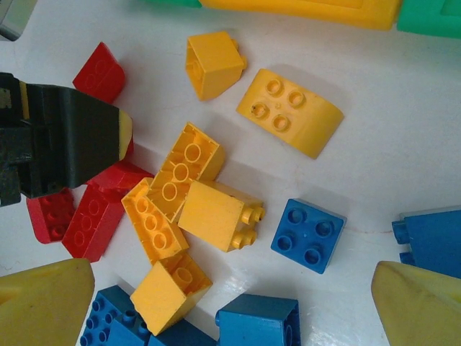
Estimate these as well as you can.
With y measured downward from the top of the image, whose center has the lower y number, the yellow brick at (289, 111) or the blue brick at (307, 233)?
the yellow brick
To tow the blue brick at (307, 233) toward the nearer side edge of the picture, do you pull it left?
no
